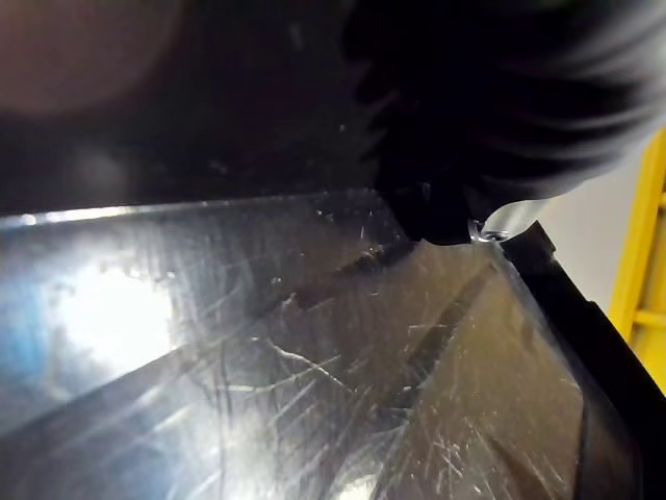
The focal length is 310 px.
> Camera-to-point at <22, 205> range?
Close to 8.4 centimeters.
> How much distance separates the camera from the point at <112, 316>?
The camera is 7.4 centimeters from the point at <112, 316>.
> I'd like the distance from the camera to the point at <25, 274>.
6.8 centimeters.
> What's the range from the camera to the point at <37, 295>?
That's 6.6 centimeters.
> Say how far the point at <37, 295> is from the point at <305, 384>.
6.8 centimeters or so.
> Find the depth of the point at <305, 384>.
About 9.5 centimeters from the camera.
